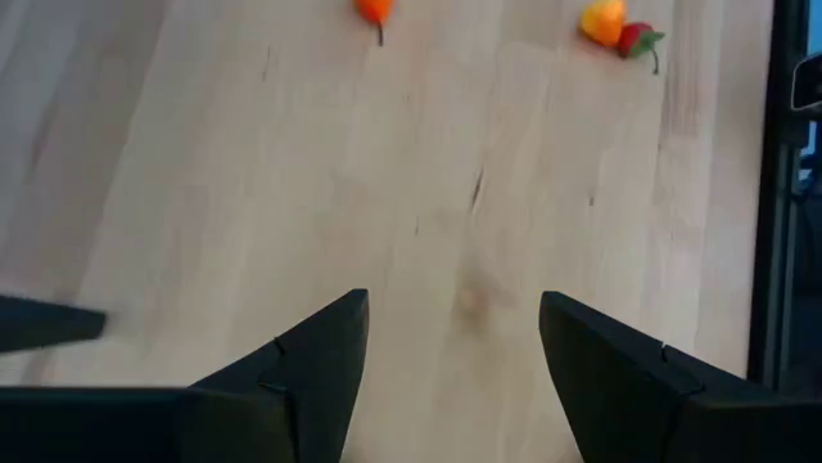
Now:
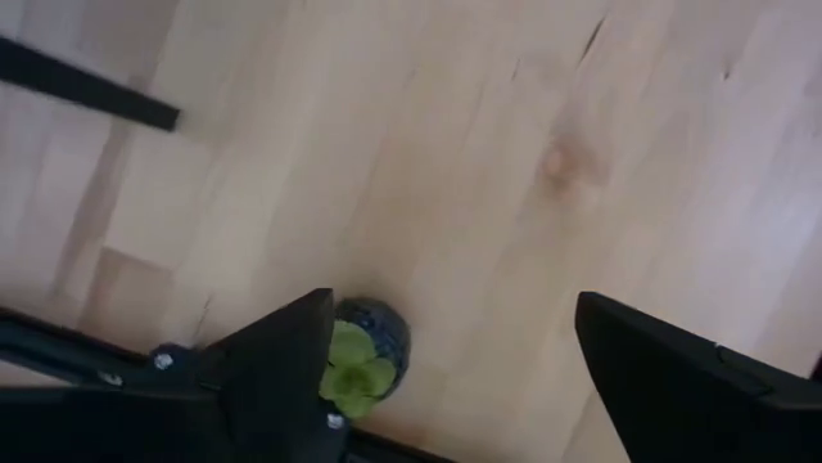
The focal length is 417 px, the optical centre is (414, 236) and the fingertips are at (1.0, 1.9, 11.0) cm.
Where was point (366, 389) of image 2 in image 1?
out of view
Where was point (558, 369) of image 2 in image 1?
out of view
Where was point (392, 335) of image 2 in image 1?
out of view
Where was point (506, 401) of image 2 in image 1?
out of view
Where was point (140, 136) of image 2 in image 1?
[63, 357]
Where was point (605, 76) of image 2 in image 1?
[494, 218]
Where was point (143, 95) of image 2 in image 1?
[68, 309]
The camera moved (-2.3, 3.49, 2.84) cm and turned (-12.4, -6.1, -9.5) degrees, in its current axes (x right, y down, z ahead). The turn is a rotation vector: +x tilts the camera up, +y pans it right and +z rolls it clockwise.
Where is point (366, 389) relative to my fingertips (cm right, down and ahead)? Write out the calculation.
Match in image 1: out of view, so can't triangulate
Depth by eye ≈ 21.1 cm
Right of the camera = (x − centre x) × depth ÷ focal length = (366 − 414) × 21.1 ÷ 417 = -2.4 cm
Down from the camera = (y − centre y) × depth ÷ focal length = (389 − 236) × 21.1 ÷ 417 = 7.7 cm
From the fingertips = (right, down, depth) − fingertips = (-2.4, 7.7, 21.1) − (1.0, 1.9, 11.0) = (-3.4, 5.8, 10.1) cm
Between the fingers? no
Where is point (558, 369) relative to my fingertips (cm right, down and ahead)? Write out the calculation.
Match in image 1: out of view, so can't triangulate
Depth by eye ≈ 27.5 cm
Right of the camera = (x − centre x) × depth ÷ focal length = (558 − 414) × 27.5 ÷ 417 = 9.5 cm
Down from the camera = (y − centre y) × depth ÷ focal length = (369 − 236) × 27.5 ÷ 417 = 8.8 cm
From the fingertips = (right, down, depth) − fingertips = (9.5, 8.8, 27.5) − (1.0, 1.9, 11.0) = (8.5, 6.9, 16.5) cm
Between the fingers? no
